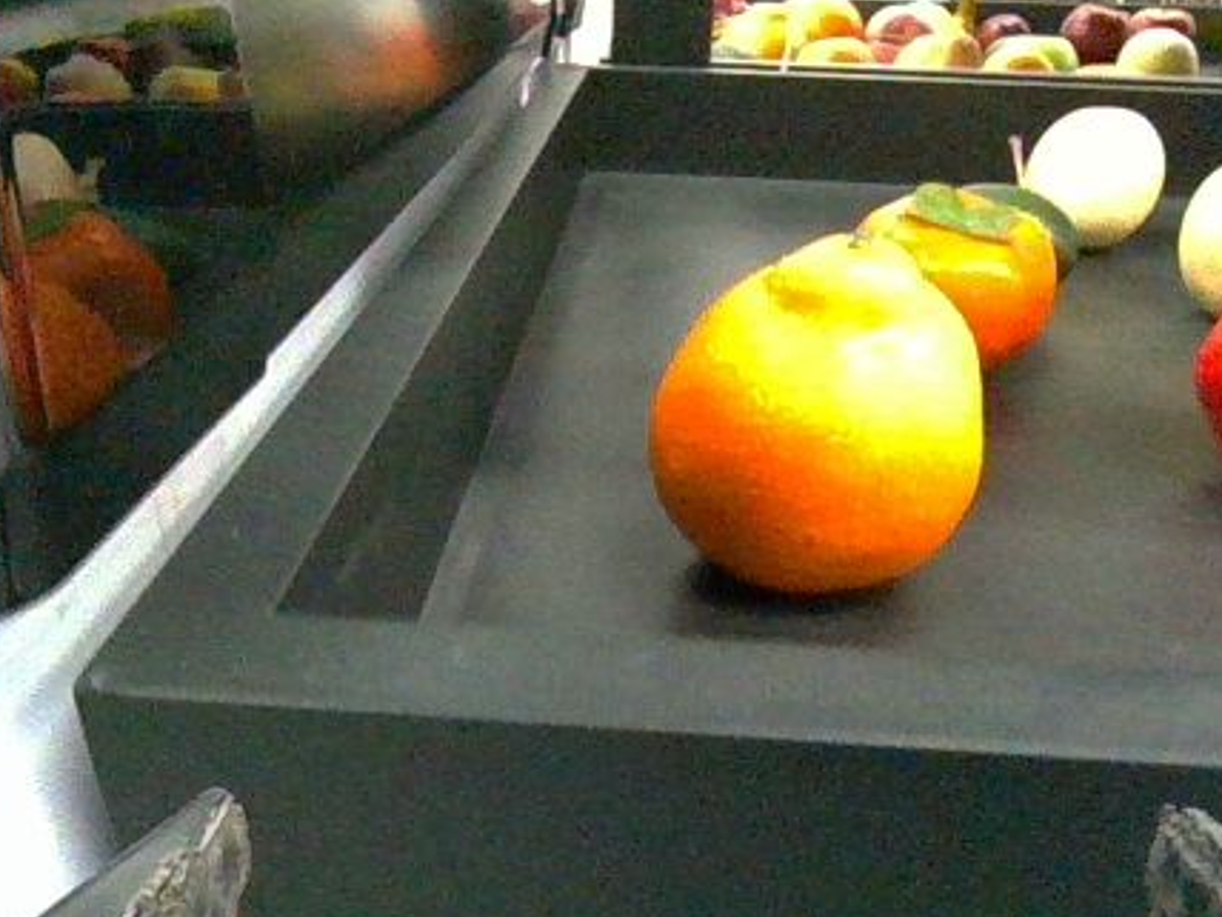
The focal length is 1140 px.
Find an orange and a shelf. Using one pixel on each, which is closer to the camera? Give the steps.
Orange: at (820, 418), depth ≈ 27.1 cm
Shelf: at (826, 847), depth ≈ 17.8 cm
Depths: 17.8 < 27.1
Answer: shelf
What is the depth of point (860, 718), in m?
0.17
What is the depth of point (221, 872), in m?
0.10
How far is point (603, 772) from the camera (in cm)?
17.5
